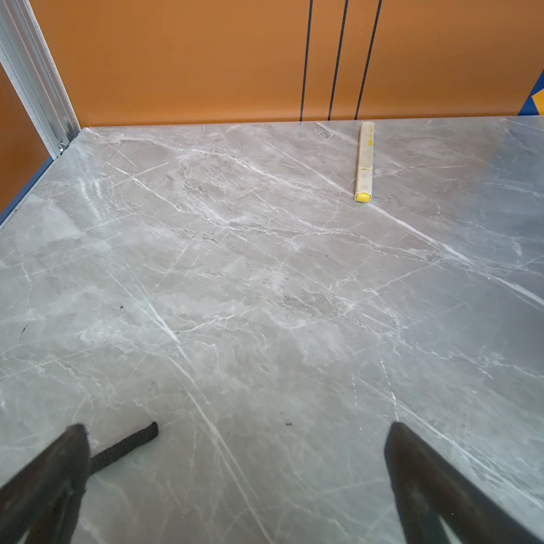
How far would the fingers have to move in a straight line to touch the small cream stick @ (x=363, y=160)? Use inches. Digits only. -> 11.2
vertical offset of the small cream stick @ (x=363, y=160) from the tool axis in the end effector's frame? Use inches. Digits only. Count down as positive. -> -1.6
